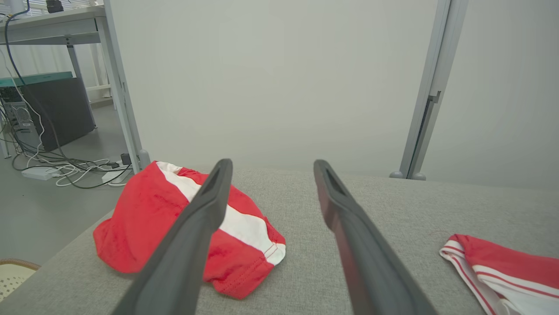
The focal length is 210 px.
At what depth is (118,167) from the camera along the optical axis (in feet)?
3.92

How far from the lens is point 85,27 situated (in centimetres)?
86.0

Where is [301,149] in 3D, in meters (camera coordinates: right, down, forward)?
(0.075, -0.008, 0.735)

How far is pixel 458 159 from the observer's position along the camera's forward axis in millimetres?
655

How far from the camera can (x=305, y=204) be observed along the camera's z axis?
0.34 m

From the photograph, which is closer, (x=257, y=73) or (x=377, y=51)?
(x=377, y=51)

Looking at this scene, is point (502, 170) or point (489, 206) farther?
point (502, 170)

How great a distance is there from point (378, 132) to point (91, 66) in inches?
142.27

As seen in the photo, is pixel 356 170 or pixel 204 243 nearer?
pixel 204 243

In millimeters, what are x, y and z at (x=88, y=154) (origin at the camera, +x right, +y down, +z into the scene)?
(-1288, 19, 1387)

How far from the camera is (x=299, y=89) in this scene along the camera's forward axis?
0.66m

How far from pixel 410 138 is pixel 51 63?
3.41 meters

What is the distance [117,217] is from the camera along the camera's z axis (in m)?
0.26

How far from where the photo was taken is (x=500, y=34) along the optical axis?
1.681ft

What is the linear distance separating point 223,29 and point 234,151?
1.306ft

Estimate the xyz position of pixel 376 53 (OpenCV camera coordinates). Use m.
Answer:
(0.265, -0.271, 0.582)

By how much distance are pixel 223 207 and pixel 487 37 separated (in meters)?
0.77

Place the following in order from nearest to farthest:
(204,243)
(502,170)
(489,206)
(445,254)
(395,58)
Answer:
(204,243) → (445,254) → (489,206) → (395,58) → (502,170)

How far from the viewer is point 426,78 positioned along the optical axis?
1.922 ft

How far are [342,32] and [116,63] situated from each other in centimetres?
77.1

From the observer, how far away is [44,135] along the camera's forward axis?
1.34 m

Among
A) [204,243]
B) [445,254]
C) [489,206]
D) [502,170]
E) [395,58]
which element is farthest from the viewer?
[502,170]

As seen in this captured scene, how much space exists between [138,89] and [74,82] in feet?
4.46
